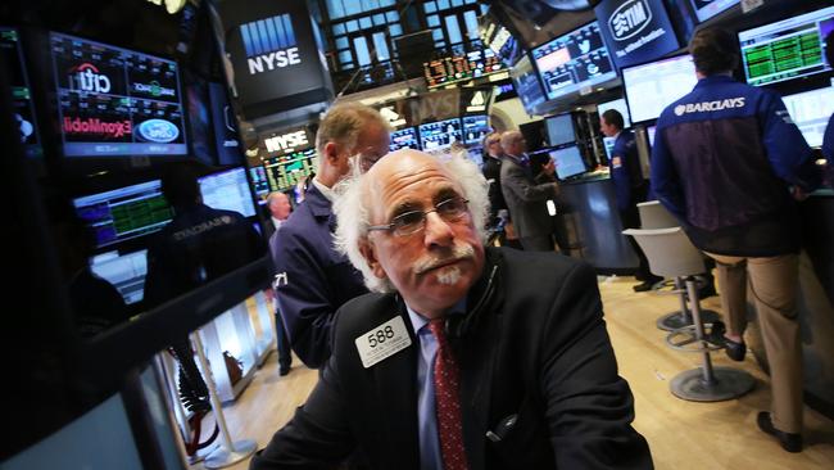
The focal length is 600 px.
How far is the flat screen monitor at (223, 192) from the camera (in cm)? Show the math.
Edge pixels: (233, 168), (246, 216)
True span ≈ 9.1 cm
Span in pixels = √((246 - 233)² + (216 - 168)²) = 50 px
Distance = focal length × true span / span in pixels = 600 × 9.1 / 50 = 109.2 cm
